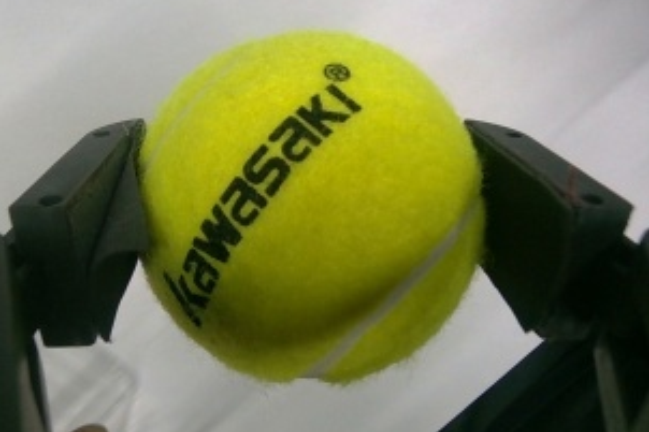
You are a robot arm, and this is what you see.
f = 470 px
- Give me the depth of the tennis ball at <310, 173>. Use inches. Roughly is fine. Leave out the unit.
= 3
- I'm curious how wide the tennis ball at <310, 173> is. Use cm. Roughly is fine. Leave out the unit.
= 6
